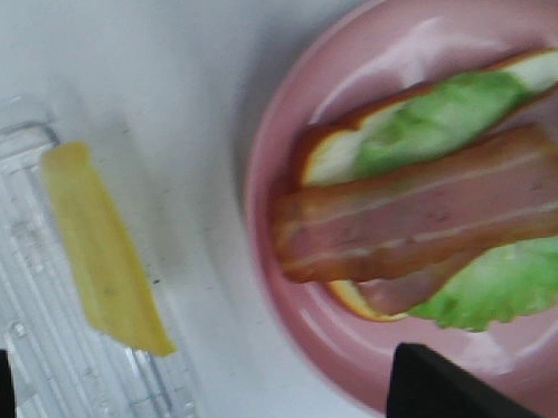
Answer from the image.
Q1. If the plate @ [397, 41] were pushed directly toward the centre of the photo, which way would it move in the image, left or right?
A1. Left.

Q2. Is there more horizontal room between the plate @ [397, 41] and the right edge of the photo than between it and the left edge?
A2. No.

